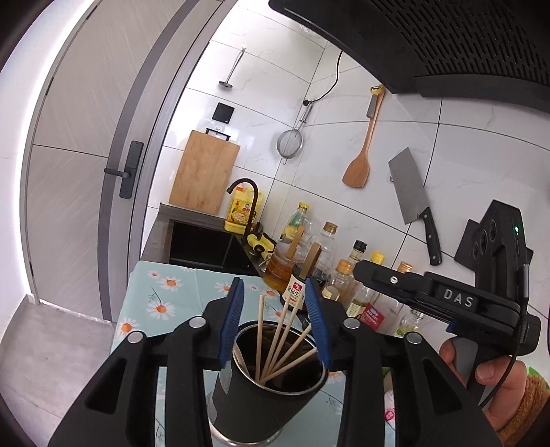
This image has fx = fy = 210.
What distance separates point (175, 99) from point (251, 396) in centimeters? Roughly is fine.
109 centimetres.
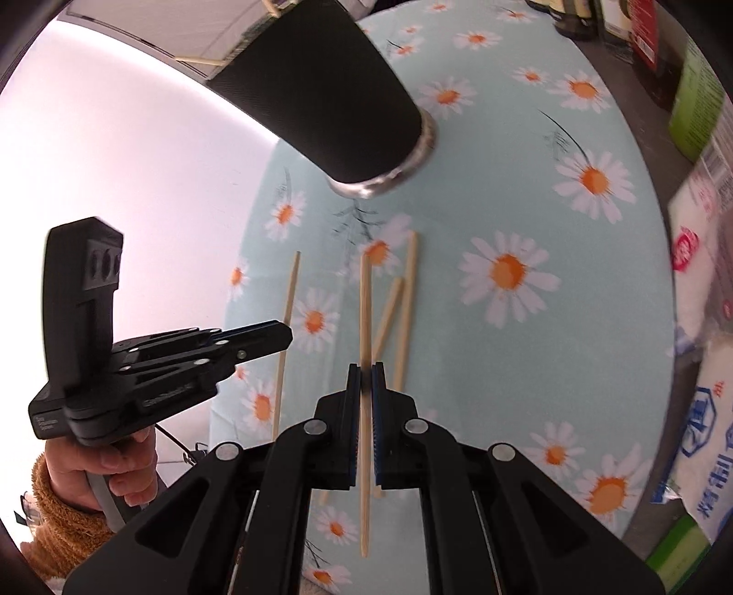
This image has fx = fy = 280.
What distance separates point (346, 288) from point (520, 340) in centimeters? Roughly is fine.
14 centimetres.
